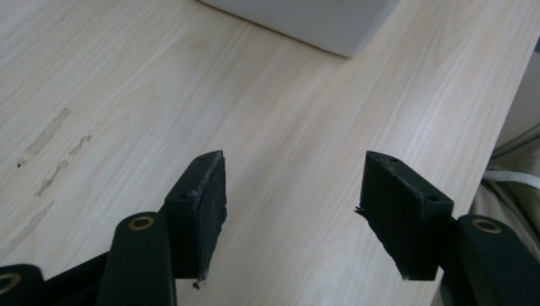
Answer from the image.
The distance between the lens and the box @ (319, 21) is 19.4 centimeters.
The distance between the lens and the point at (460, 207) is 20.5 centimeters.
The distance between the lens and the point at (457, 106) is 22.5 centimeters.
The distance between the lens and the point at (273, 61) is 22.1 centimeters.
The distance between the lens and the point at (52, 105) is 20.1 centimeters.
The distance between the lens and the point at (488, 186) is 33.5 centimeters.
